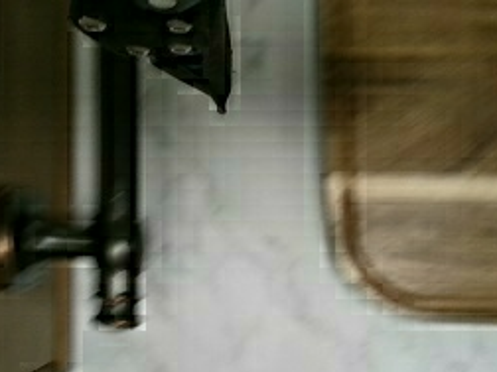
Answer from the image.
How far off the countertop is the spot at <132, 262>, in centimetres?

8.3 cm

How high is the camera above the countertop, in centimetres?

37.2 cm

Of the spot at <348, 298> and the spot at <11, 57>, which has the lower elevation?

the spot at <348, 298>

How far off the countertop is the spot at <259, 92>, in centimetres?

0.0 cm

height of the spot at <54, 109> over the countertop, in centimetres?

3.6 cm

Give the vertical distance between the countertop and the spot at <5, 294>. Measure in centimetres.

9.5 cm

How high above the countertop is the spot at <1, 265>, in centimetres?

10.3 cm

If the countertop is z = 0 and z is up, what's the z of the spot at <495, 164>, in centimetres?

1.5 cm

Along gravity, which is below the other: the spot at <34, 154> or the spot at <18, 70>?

the spot at <34, 154>

